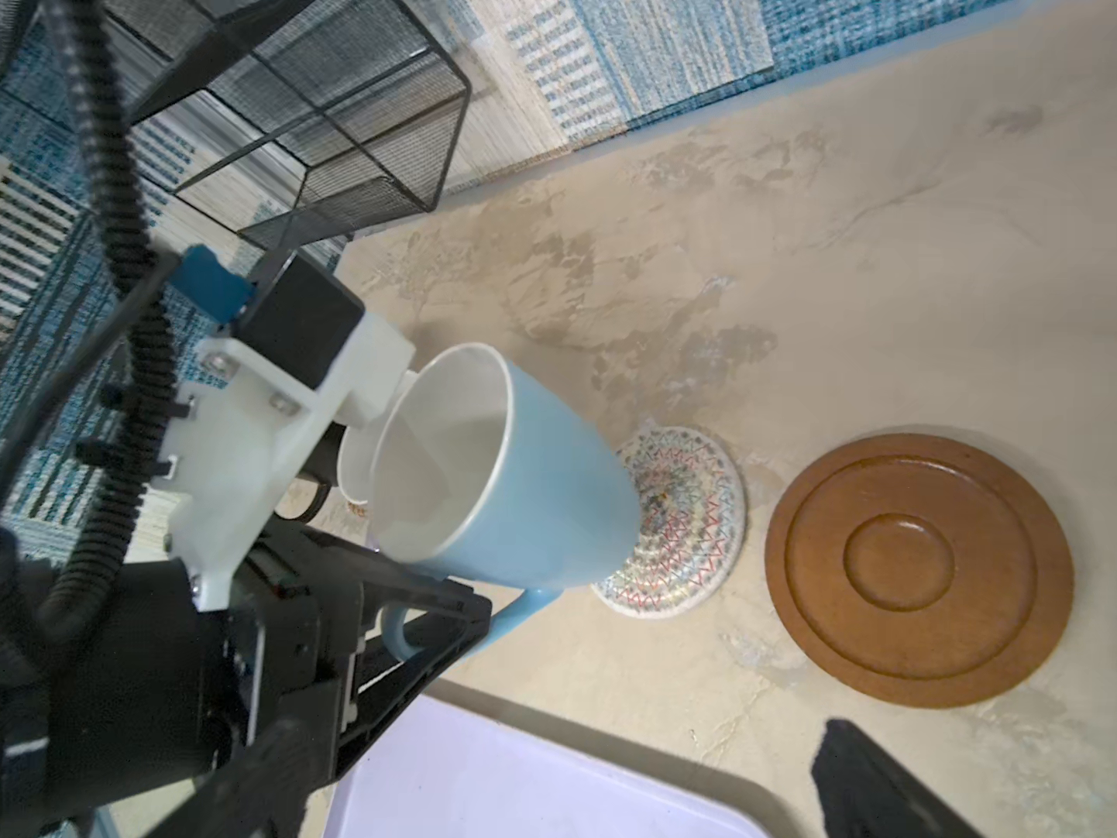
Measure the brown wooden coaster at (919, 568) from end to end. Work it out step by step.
Real span ≈ 10.7 cm
Endpoints: (858, 690), (979, 450)
Span in the image = √((979 − 858)² + (690 − 450)²) = 269 px
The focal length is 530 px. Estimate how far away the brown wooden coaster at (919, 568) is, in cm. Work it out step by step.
Distance = focal length × real span ÷ span in the image = 530 × 10.7 ÷ 269 = 21.1 cm
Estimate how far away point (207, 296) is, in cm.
13.9
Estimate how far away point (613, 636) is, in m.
0.299
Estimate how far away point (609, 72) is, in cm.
44.3
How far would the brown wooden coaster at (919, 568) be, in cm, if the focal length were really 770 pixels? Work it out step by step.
Distance = focal length × real span ÷ span in the image = 770 × 10.7 ÷ 269 = 30.6 cm
